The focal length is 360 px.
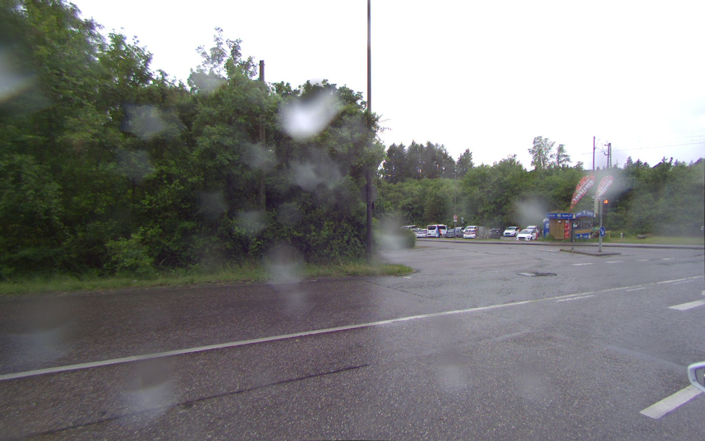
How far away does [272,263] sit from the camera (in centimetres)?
1005

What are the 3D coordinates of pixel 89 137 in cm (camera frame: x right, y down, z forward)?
(-612, -189, 832)

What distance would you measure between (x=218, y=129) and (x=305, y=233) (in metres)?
3.74

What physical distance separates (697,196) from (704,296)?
186 ft

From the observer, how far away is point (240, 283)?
28.7ft

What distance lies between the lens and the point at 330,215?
11571 millimetres

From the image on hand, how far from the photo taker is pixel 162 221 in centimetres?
941

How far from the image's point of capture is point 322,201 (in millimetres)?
13254

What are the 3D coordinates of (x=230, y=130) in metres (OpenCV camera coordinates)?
(-3.41, -2.42, 9.85)

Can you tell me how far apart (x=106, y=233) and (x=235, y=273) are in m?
3.18

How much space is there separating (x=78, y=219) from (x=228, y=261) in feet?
12.2

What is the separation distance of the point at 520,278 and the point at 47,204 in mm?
11346

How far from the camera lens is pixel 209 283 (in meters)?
8.29

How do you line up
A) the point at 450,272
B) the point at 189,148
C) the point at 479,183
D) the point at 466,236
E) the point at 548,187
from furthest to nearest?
1. the point at 479,183
2. the point at 548,187
3. the point at 466,236
4. the point at 450,272
5. the point at 189,148

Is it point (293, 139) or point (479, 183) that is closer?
point (293, 139)

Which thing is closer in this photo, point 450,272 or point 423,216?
point 450,272

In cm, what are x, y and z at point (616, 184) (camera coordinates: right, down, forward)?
(3905, -554, 5396)

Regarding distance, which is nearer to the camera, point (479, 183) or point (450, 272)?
point (450, 272)

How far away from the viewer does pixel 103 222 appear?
8.51 metres

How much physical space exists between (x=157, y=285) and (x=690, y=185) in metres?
66.4

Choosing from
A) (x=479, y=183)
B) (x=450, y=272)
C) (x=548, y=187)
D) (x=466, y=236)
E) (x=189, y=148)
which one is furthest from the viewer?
(x=479, y=183)

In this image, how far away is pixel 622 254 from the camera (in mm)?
18876

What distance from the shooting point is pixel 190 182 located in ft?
35.7
